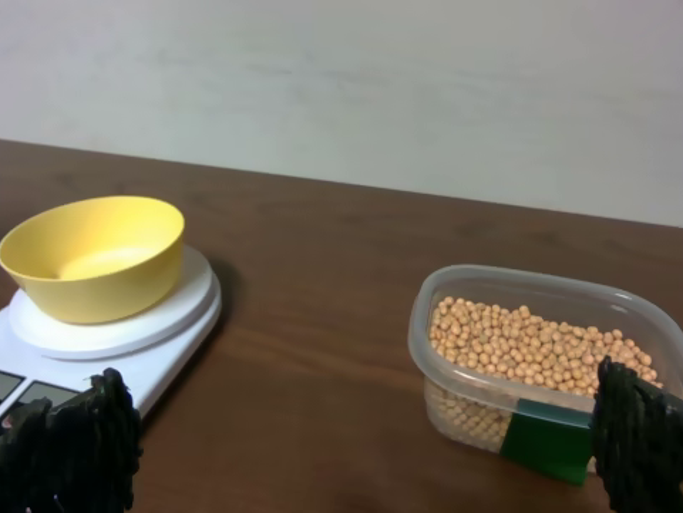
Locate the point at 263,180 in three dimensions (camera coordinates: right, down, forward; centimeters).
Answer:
(-10.4, -10.3, 63.0)

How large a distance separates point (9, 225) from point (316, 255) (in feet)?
1.117

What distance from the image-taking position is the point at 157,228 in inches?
14.26

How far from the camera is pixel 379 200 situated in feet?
1.914

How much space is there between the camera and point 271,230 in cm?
51.1

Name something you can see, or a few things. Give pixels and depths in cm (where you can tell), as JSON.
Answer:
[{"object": "beige beans", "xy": [531, 342], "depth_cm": 29.4}, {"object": "pale yellow bowl", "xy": [94, 254], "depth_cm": 36.5}, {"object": "clear plastic tub", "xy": [474, 415]}]

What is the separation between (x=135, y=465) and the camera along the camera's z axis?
0.314 ft

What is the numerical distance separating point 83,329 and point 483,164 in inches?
18.28

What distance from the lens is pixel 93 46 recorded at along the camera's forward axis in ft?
2.059

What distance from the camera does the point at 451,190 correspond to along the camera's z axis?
0.597 metres

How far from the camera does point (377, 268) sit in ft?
1.472

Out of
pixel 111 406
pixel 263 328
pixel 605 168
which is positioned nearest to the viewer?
pixel 111 406

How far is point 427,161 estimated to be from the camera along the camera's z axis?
1.926ft

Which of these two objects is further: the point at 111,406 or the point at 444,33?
the point at 444,33

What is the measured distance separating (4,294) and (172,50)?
36.6 cm

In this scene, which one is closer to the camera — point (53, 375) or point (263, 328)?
point (53, 375)

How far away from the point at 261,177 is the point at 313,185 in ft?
0.256

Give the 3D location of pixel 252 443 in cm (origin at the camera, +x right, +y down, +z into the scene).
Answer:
(-5.3, 11.3, 28.1)
